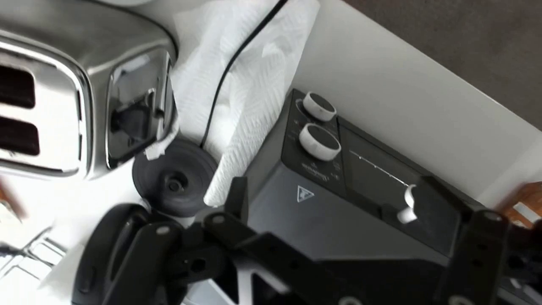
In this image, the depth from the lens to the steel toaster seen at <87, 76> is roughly 0.265 metres.
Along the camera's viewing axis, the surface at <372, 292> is 0.083 metres out.
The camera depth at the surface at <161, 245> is 0.100 metres.
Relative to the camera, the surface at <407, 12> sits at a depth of 1.100 metres.
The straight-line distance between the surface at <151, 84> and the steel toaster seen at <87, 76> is 0.118 metres.
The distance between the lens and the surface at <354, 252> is 0.297 metres.
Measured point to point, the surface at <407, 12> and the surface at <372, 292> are 1.237 metres apart.
